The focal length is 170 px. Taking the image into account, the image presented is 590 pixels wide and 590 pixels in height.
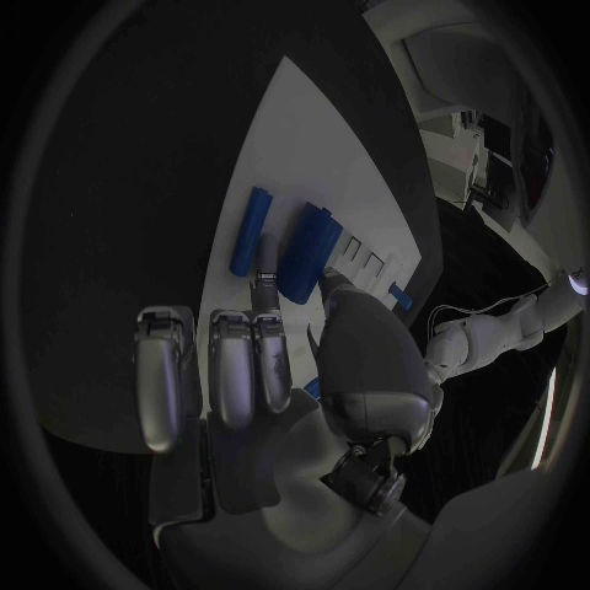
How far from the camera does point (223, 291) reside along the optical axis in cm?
13.1

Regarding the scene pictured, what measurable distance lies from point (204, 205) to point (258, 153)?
0.046 m

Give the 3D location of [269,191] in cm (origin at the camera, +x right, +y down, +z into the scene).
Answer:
(-1.5, -6.0, 11.0)

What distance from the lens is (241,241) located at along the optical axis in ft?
0.348

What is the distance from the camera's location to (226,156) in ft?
0.288

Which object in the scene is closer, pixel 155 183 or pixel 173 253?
pixel 155 183

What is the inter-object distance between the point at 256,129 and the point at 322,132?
5.4 centimetres

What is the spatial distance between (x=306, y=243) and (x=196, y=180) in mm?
85

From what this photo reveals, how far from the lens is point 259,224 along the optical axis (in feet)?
0.340

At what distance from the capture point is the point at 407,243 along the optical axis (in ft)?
0.810

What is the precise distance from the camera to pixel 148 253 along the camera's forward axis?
90 millimetres

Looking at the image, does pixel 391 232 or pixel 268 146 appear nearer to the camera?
pixel 268 146

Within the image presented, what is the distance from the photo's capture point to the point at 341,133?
0.111 m

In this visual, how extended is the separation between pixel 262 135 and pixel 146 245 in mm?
99

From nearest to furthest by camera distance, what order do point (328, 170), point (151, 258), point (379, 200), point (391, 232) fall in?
point (151, 258) < point (328, 170) < point (379, 200) < point (391, 232)

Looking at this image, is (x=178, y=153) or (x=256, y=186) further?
(x=256, y=186)

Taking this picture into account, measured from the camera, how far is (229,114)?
7.5 cm

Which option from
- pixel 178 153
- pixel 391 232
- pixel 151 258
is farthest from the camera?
pixel 391 232

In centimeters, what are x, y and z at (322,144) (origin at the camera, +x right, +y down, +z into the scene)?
(2.5, -9.5, 11.0)

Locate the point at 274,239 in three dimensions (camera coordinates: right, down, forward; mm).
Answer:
(-13, -34, 124)

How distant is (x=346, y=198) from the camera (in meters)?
0.144

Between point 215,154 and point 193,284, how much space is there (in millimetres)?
80

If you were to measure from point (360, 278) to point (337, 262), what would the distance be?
0.041 m
